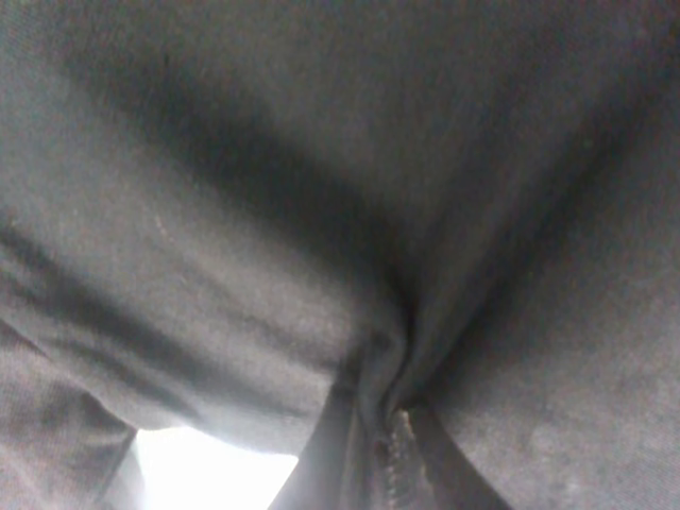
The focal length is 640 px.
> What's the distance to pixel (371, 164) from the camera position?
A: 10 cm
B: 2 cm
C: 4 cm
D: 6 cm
A
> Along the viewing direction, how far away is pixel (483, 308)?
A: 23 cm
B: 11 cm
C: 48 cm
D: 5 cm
B
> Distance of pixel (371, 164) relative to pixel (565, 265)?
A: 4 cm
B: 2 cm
A
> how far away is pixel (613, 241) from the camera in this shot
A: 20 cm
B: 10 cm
B
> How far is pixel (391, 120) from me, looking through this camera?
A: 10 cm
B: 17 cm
A
